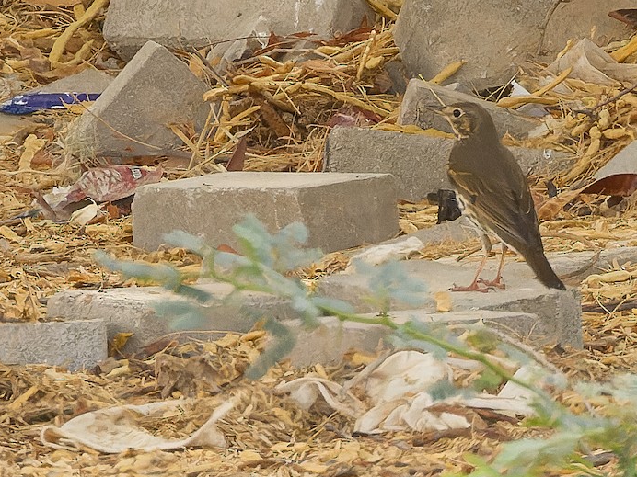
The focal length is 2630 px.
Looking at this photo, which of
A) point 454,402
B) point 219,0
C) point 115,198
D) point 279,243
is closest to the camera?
point 279,243

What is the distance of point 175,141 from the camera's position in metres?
15.1

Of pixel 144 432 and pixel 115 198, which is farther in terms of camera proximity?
pixel 115 198

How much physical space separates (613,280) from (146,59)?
212 inches

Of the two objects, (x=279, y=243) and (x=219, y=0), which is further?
(x=219, y=0)

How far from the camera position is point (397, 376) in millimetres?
7187

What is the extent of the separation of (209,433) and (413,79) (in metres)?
7.98

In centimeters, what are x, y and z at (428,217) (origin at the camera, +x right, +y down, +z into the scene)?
(55, -11, 1318)

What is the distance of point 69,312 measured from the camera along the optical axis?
8972mm

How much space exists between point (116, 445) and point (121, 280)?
3778mm

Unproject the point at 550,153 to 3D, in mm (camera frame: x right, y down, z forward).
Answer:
(1218, -450, 13847)

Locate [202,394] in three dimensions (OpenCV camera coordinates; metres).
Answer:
(-0.33, 0.44, 7.38)

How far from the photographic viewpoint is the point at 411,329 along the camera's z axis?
8.42 feet

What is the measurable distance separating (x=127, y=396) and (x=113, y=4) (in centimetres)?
980

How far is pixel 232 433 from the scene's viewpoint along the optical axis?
6.77m

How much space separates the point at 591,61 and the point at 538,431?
9.45 m

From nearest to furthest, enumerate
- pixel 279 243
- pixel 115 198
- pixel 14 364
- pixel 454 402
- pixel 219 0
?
pixel 279 243 < pixel 454 402 < pixel 14 364 < pixel 115 198 < pixel 219 0

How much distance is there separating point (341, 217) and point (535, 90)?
12.4 ft

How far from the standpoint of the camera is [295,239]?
2.50 meters

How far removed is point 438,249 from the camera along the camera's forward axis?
35.8 ft

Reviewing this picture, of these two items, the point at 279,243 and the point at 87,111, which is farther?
the point at 87,111

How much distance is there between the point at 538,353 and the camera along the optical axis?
6.80 meters

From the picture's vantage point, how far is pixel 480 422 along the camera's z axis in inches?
262
